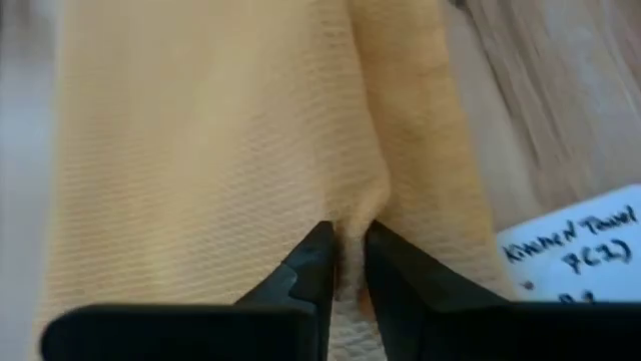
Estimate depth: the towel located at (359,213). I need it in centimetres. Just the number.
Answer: 10.1
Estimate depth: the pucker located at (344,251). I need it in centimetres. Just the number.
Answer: 9.8
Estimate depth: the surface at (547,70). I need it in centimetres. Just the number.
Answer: 10.7
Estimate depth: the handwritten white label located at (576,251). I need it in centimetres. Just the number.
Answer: 9.7
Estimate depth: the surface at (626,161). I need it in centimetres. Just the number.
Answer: 9.6
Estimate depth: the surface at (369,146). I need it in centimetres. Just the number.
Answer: 10.5
